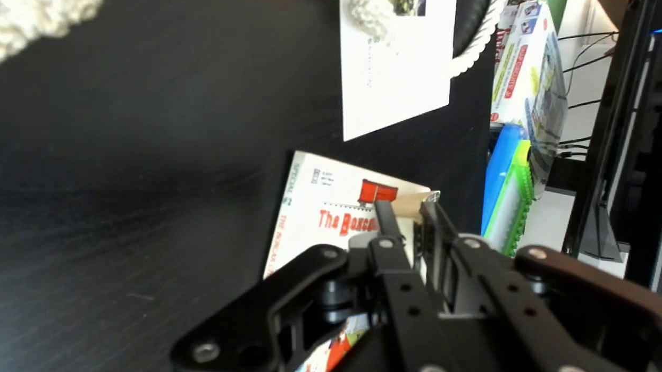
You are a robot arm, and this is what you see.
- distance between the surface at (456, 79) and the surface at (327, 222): 17 cm
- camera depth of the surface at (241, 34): 14 cm
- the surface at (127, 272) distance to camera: 13 cm
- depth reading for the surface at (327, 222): 20 cm
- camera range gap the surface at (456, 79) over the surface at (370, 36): 9 cm
